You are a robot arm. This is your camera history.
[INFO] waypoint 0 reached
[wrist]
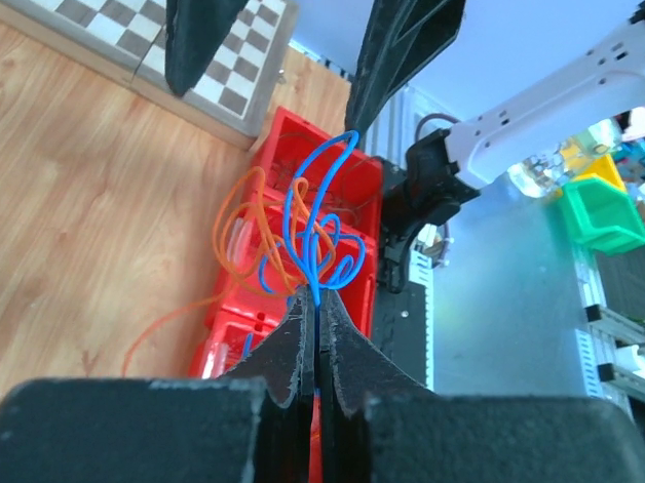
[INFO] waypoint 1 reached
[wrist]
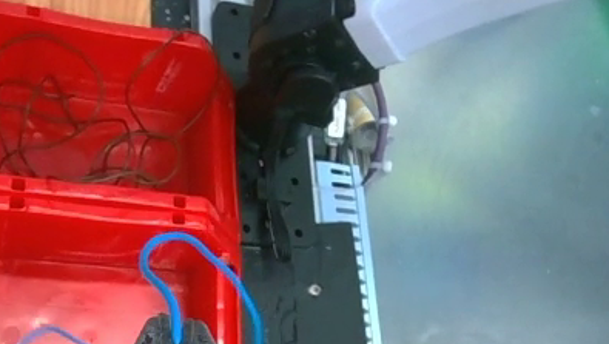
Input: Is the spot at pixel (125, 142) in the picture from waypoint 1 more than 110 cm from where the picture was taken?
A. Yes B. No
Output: B
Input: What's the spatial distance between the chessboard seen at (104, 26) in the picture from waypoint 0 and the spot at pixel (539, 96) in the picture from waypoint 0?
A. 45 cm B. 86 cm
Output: A
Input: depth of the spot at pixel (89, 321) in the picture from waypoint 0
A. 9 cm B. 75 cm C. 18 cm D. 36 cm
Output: D
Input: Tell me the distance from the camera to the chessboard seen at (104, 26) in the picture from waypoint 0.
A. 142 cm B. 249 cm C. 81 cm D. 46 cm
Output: D
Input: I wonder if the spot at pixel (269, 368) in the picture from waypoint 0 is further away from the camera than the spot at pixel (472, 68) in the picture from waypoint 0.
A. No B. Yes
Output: A
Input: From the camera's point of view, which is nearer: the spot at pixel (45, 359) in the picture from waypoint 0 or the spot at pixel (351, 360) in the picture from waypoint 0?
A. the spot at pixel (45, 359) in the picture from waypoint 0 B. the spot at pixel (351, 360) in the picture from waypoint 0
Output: B
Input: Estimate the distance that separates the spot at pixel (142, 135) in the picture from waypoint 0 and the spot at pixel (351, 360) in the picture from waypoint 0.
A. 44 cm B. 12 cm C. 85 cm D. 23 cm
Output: A
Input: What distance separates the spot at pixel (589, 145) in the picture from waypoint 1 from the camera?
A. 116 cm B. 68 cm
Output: B
